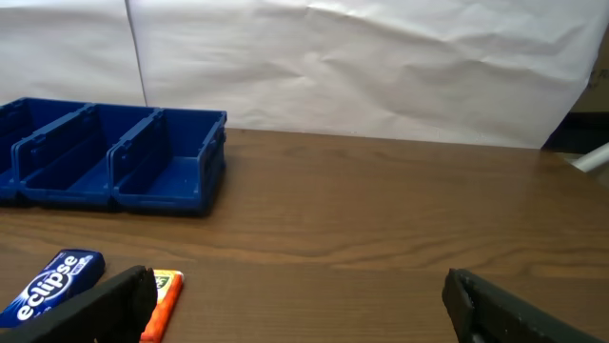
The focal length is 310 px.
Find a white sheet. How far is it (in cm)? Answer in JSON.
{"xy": [442, 70], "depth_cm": 56.1}
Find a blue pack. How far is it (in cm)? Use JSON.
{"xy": [72, 272], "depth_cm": 26.6}
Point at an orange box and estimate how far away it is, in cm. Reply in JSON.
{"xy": [169, 277], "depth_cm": 27.9}
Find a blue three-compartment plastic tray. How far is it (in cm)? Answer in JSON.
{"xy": [98, 155], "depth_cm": 46.0}
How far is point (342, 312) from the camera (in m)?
0.28
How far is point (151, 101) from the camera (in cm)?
58.1
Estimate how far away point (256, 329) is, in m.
0.26
